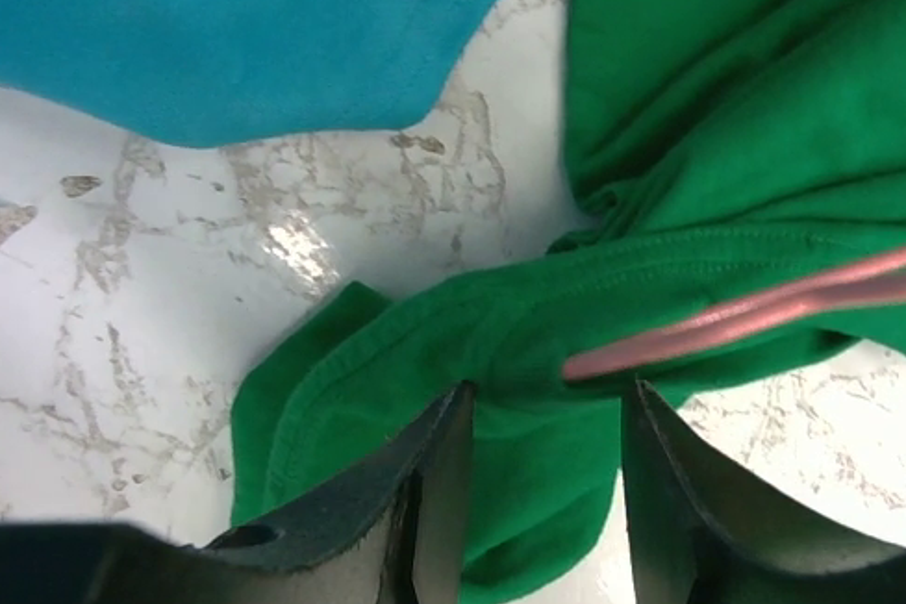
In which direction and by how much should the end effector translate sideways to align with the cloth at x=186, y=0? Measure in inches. About 3.2 inches to the left, I think.
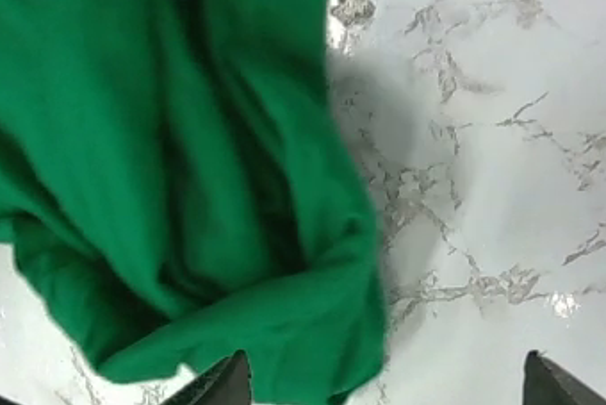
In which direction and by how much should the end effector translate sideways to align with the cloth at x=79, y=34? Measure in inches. About 3.4 inches to the left, I think.
